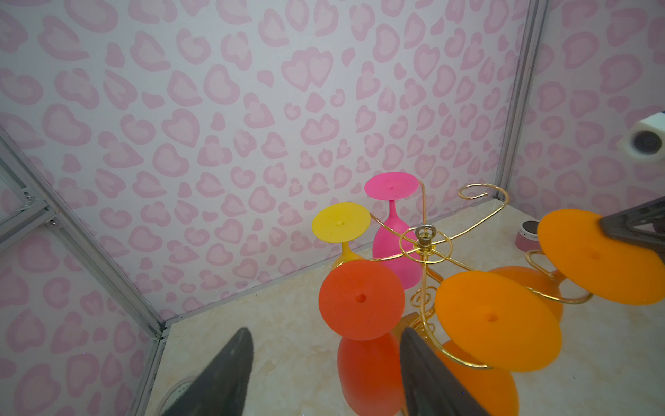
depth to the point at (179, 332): 63.5 centimeters
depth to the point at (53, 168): 47.3 centimeters
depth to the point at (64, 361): 44.6 centimeters
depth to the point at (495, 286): 18.7 centimeters
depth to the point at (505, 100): 69.6 centimeters
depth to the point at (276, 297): 66.3 centimeters
